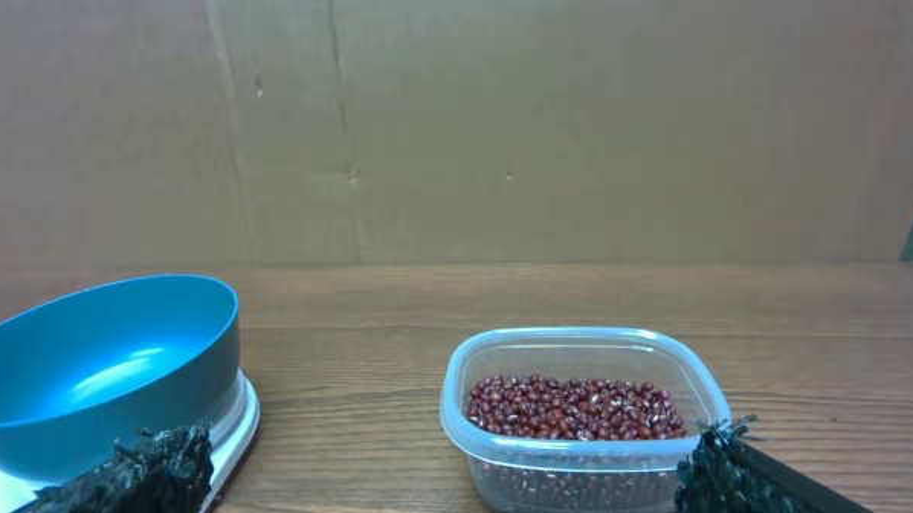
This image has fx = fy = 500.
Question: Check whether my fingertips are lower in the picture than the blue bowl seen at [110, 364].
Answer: Yes

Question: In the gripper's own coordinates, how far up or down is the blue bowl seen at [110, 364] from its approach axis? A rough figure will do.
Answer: 6 inches down

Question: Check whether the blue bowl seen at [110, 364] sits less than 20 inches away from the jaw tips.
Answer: Yes

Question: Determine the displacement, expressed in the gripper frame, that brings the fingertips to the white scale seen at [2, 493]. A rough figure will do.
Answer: 11 inches to the left, then 7 inches down, then 6 inches forward

